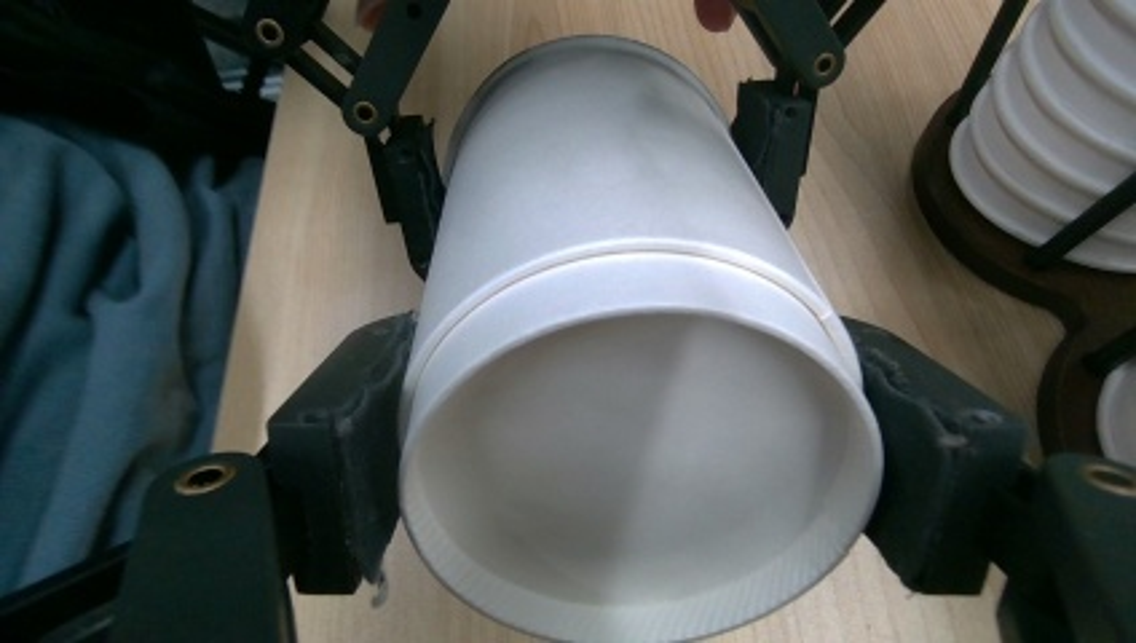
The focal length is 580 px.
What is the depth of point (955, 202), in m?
0.21
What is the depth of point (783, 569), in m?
0.08
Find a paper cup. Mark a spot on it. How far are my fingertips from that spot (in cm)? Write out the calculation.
Where the fingertips would meet: pixel (612, 355), depth: about 11.2 cm
Paper cup: pixel (641, 440), depth: about 7.7 cm
Forward = object depth - fingertip depth = 7.7 - 11.2 = -3.5 cm
Right of the fingertips: about 0.1 cm
Down from the fingertips: about 0.9 cm
Total distance = sqrt(forward^2 + right^2 + down^2) = sqrt((-3.5)^2 + 0.1^2 + 0.9^2) = 3.6 cm
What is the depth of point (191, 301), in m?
0.22
